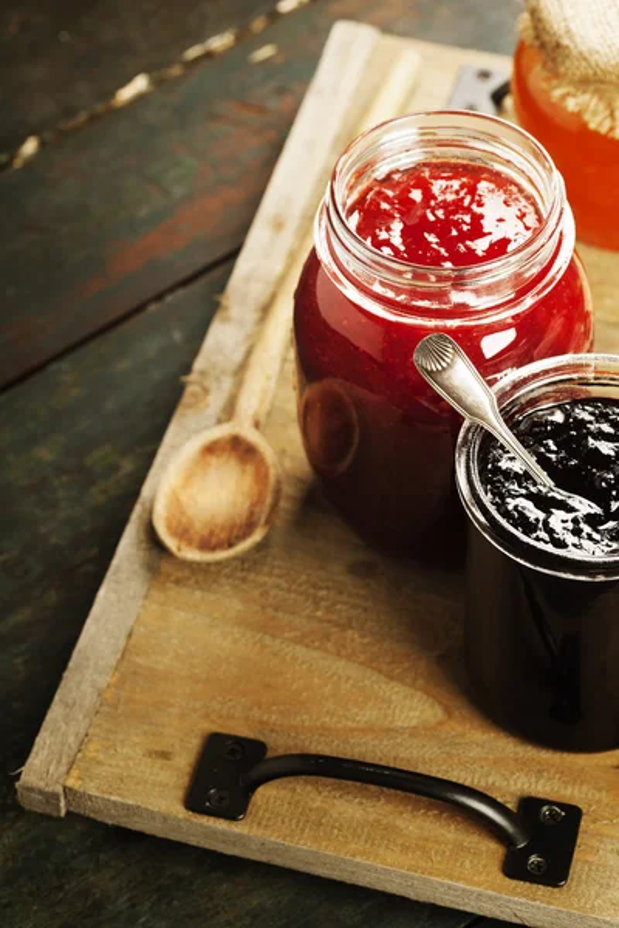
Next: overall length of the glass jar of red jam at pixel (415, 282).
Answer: 12.1cm
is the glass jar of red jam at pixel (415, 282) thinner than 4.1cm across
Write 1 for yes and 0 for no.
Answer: 0
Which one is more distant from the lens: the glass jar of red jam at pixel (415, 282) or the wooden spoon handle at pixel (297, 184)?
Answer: the wooden spoon handle
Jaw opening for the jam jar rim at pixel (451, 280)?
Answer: 7.0cm
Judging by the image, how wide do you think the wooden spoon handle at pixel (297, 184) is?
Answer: 1.2cm
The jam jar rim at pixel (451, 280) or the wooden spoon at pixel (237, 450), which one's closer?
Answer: the jam jar rim
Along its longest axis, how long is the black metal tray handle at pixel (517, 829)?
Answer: 10.8cm
